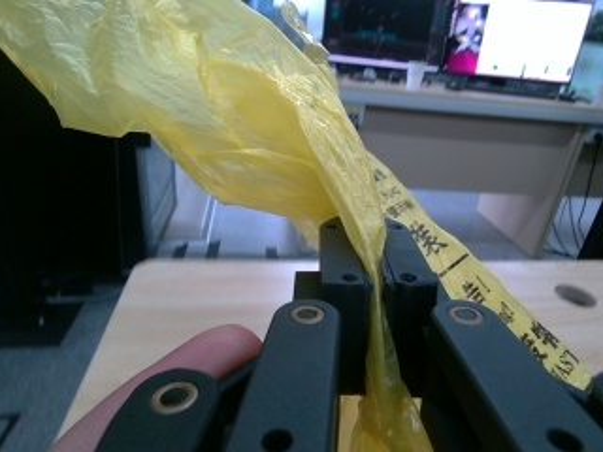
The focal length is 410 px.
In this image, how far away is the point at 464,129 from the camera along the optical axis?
5.354 ft

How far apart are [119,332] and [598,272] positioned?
0.628 meters

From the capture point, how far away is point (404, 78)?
1.739 metres

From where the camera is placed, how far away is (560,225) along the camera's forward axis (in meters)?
1.965

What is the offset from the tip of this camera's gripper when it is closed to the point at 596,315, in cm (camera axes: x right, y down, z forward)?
(33.8, 10.1, 35.8)

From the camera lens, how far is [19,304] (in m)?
1.189

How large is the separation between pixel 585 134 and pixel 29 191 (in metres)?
2.028

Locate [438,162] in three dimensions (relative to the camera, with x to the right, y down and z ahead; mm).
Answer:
(577, -266, 1690)

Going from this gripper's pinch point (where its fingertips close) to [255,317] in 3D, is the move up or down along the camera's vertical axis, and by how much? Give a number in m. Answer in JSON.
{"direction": "down", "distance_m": 0.088}

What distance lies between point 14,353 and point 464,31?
2068 millimetres

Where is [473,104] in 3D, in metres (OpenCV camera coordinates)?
(0.677, -0.476, 1.559)

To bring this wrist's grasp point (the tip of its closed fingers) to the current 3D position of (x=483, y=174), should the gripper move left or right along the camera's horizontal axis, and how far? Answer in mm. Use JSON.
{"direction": "right", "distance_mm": 777}

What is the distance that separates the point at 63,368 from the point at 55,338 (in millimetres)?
124

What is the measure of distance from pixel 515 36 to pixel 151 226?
177.3 centimetres

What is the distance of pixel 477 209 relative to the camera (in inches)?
96.27

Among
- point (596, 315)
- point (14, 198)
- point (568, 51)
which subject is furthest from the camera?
point (568, 51)

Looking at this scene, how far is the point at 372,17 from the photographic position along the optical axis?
5.917 feet

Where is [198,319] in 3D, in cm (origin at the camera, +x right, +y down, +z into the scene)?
(-10.3, 9.4, 41.7)

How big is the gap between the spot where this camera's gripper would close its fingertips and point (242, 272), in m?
0.401

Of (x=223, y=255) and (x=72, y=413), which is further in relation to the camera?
(x=223, y=255)

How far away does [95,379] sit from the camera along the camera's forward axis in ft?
1.108

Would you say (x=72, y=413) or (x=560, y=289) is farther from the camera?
(x=560, y=289)

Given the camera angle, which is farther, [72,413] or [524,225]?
[524,225]

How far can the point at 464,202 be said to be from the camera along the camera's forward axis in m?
2.523

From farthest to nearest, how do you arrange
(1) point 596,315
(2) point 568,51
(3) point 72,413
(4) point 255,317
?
1. (2) point 568,51
2. (1) point 596,315
3. (4) point 255,317
4. (3) point 72,413

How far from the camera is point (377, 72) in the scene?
175.9 centimetres

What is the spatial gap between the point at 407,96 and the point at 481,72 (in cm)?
61.2
